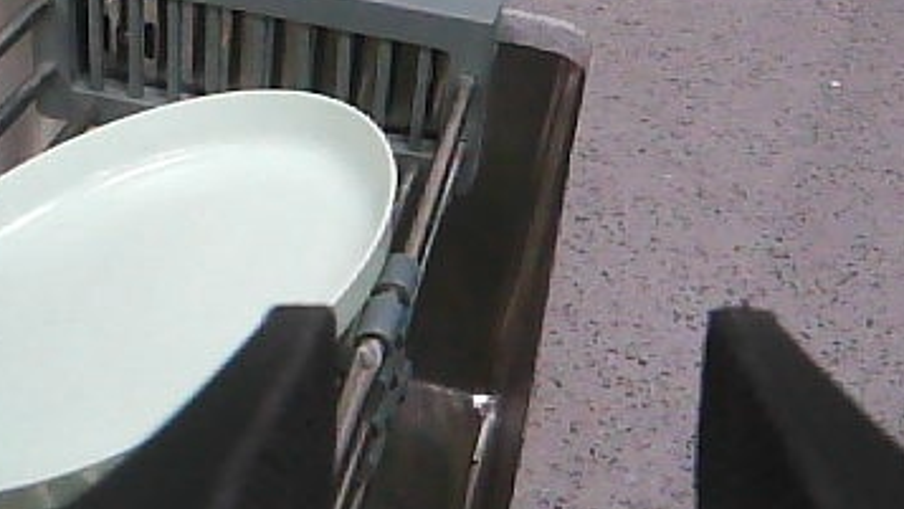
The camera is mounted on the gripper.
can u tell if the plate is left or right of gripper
Pretty sure it's left.
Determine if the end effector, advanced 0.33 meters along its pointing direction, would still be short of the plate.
no
